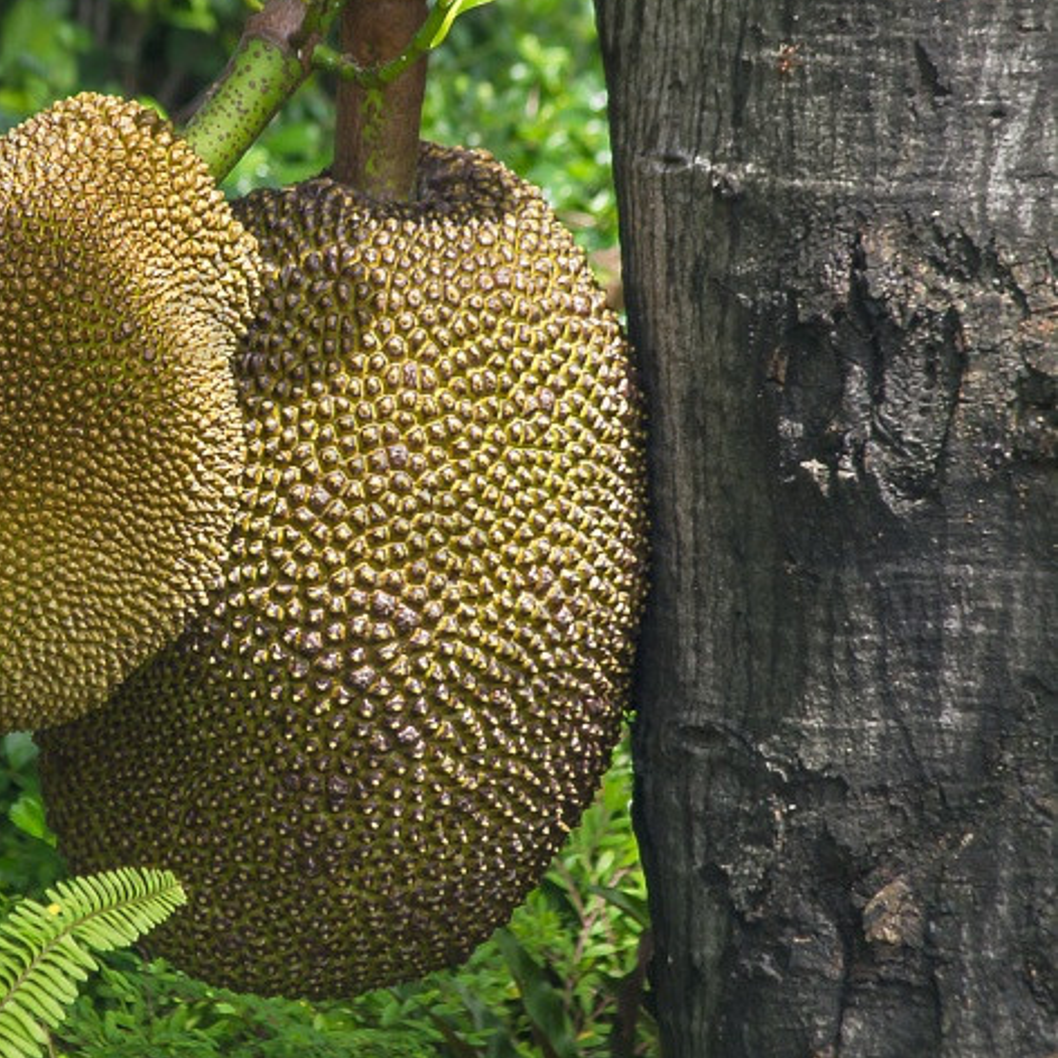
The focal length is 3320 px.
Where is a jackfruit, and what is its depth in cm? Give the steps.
Location: (384, 601)
Endpoints: (270, 991), (505, 171)
Size in the image = √((505 − 270)² + (991 − 171)²) = 853 px
Real size ≈ 37.6 cm
Distance = focal length × real size / size in the image = 3320 × 37.6 / 853 = 146.3 cm
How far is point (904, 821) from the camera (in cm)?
145.2
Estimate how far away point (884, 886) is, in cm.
145.5
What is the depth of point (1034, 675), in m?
1.441
